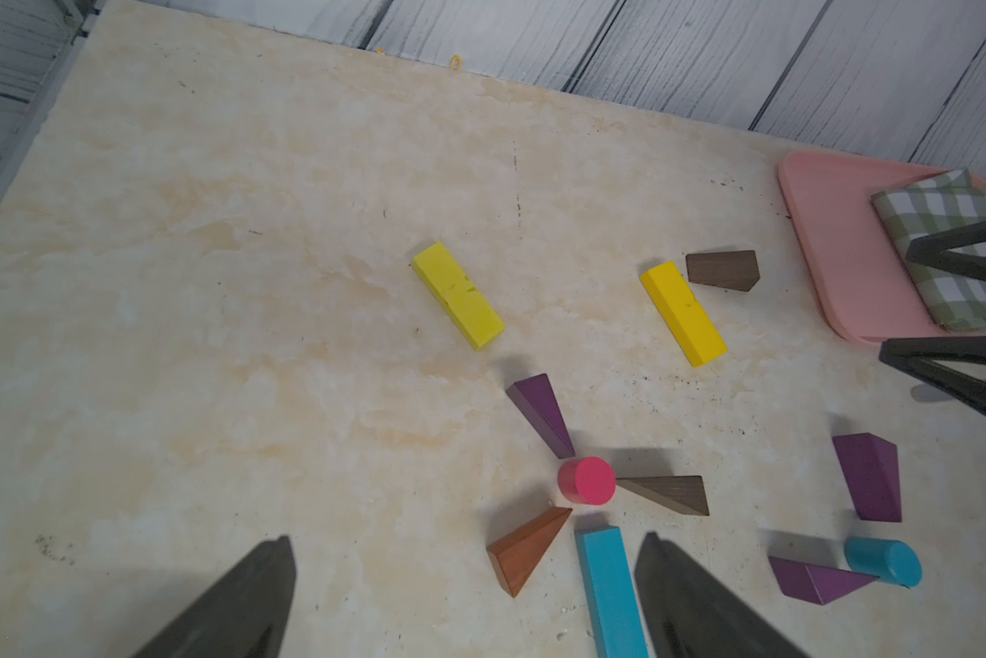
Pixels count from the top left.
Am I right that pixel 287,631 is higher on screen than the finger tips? no
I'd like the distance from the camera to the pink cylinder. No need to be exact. 262 mm
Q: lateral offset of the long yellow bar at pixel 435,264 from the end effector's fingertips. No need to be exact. 15 mm left
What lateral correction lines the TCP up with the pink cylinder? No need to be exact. 90 mm right
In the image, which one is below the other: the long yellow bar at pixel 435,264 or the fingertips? the fingertips
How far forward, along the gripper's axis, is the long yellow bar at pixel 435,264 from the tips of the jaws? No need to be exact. 242 mm
